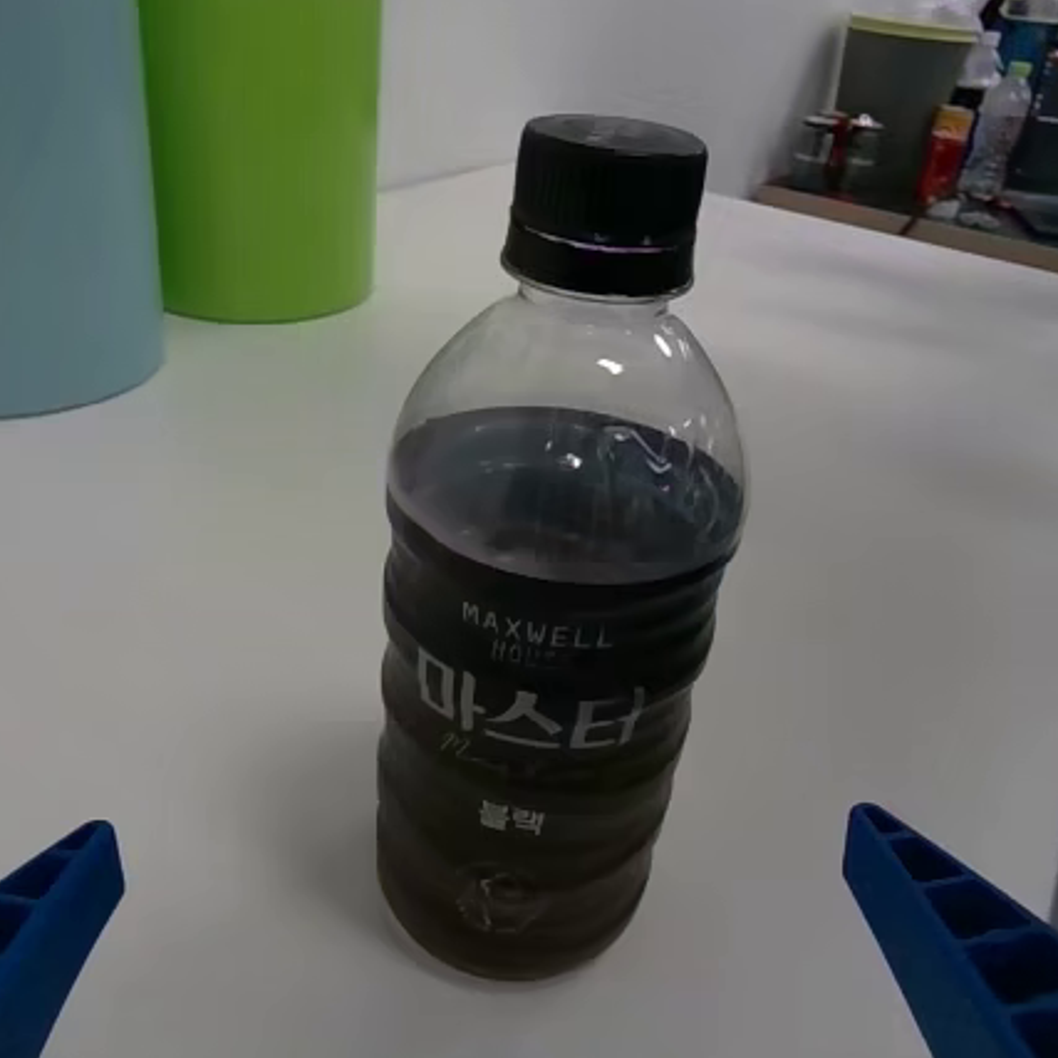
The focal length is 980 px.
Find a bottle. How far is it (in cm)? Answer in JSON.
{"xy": [568, 509], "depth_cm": 16.0}
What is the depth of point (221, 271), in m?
0.55
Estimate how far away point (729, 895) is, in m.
0.25
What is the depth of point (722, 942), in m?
0.24
